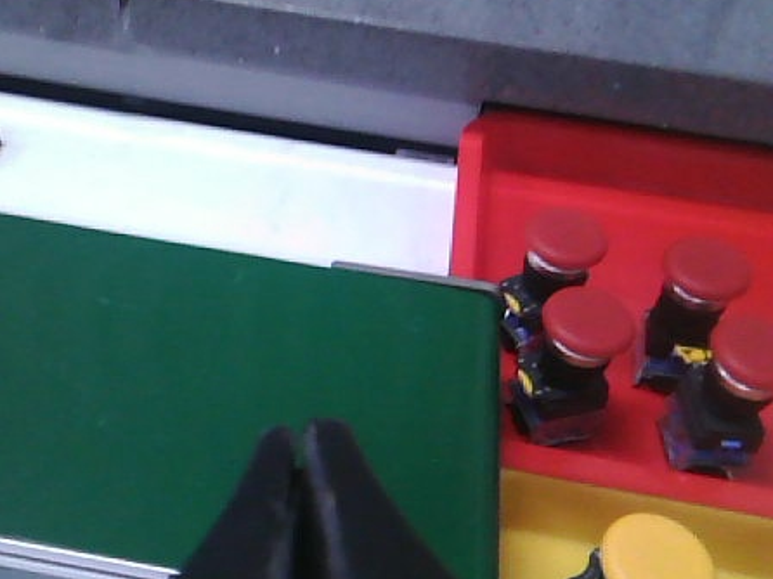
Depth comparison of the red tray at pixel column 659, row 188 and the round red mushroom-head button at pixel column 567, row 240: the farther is the red tray.
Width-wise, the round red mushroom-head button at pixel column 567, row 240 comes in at 0.036 meters.
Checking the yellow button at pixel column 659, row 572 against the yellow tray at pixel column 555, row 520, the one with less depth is the yellow button.
